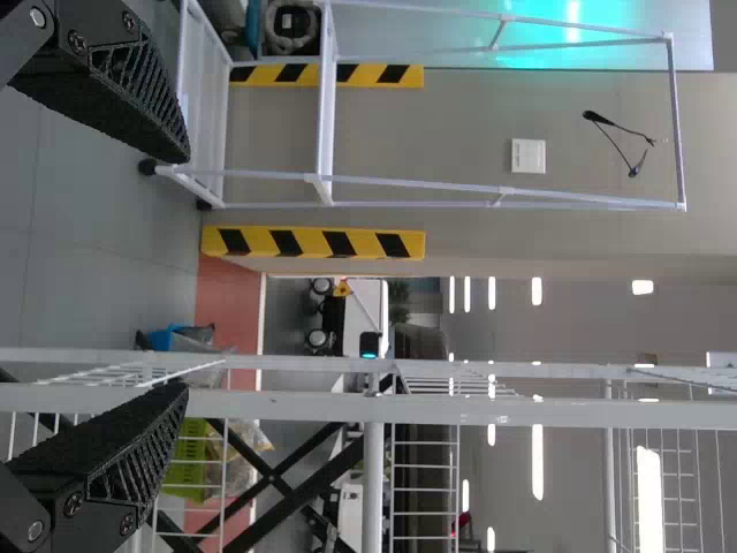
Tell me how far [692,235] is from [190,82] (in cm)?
175.0

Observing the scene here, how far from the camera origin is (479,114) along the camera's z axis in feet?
5.324

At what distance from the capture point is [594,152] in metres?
1.583

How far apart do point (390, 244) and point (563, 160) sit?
0.677 m

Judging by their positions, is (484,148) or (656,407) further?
(484,148)

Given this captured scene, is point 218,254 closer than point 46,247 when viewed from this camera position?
No

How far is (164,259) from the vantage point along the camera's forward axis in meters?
1.475

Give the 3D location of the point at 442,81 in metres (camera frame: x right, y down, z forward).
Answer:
(0.275, -0.698, 1.649)

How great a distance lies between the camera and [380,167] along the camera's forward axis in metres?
1.615

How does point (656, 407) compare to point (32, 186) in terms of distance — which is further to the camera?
point (32, 186)

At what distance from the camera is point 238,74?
1675 millimetres

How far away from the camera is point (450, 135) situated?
1617 millimetres

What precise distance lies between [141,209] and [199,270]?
0.401 meters

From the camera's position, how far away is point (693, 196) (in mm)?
1546

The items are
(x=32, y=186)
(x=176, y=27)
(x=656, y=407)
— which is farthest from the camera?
(x=176, y=27)

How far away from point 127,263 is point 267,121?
2.363 feet

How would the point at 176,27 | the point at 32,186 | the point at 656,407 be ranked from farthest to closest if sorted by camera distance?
the point at 176,27, the point at 32,186, the point at 656,407

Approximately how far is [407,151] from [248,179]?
0.581 meters

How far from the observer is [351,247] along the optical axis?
1585 mm

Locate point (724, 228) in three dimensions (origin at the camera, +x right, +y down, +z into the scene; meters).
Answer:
(1.217, -0.148, 1.526)

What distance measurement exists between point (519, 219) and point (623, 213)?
35.8cm

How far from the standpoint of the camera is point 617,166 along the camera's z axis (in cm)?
157.3

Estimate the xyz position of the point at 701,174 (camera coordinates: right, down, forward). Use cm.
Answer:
(116.0, -33.9, 155.5)
